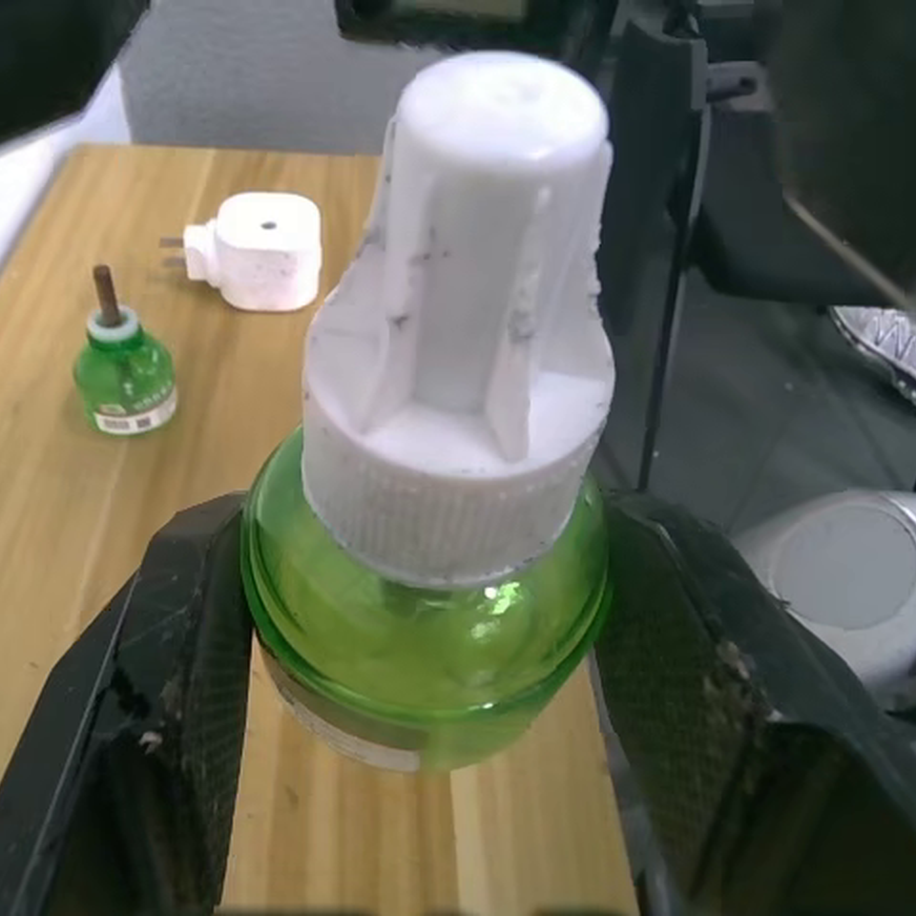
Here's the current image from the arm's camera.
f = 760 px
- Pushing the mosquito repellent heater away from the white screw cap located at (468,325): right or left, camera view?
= left
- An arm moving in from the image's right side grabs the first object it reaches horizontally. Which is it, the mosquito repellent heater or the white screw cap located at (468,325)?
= the white screw cap
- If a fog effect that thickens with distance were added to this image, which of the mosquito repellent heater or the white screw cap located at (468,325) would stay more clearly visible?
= the white screw cap
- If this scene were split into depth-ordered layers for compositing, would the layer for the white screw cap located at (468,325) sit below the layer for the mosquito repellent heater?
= no
